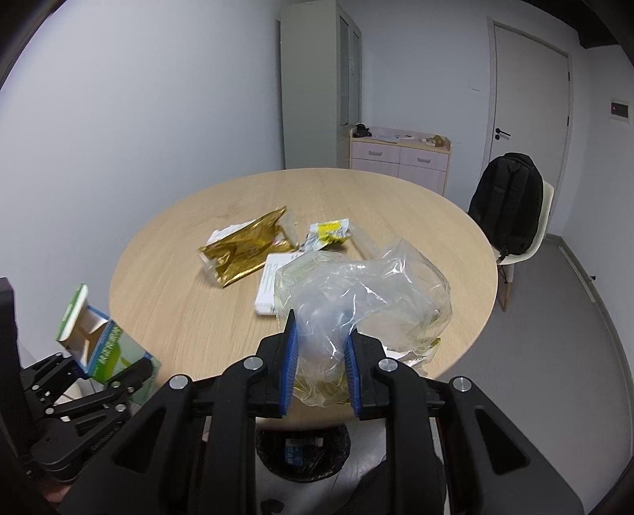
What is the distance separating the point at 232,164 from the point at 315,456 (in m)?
1.39

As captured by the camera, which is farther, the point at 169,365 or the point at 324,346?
the point at 169,365

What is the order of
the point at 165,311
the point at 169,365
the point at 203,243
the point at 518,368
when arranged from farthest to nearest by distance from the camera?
the point at 518,368
the point at 203,243
the point at 165,311
the point at 169,365

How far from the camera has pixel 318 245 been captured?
1.250ft

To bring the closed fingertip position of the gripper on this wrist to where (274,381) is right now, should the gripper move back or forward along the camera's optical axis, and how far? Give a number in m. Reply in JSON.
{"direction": "back", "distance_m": 0.057}

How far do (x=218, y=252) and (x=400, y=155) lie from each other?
5.601ft

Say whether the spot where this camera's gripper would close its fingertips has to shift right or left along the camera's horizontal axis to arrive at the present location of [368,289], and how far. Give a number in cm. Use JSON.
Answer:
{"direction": "right", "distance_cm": 2.3}

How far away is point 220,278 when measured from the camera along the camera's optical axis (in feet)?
1.07

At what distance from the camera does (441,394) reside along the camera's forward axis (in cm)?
6.7

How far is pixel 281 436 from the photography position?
0.64 m

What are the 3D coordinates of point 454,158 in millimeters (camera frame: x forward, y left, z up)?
(1897, -1224, 919)

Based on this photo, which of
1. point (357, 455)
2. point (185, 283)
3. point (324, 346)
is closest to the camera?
point (324, 346)

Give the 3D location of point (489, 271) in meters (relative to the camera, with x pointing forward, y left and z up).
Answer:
(0.340, -0.279, -0.023)

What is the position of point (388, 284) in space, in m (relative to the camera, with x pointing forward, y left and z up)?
(0.127, -0.035, -0.014)

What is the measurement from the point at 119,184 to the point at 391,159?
1.73 meters

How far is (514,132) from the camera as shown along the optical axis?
1.50 m

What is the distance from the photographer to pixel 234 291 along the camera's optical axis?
0.32 m

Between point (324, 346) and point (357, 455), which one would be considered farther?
point (357, 455)

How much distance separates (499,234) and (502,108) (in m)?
1.59

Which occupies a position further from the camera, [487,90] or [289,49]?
[487,90]

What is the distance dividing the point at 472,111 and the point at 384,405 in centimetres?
242.9

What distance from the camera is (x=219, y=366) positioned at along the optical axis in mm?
224

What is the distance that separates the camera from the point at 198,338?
251 mm

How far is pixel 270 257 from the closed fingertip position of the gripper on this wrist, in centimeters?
23.7

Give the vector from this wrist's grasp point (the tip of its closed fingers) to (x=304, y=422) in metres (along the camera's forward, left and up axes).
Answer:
(0.049, 0.017, -0.109)

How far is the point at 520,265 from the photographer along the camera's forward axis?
1513mm

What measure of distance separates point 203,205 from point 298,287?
1.914 ft
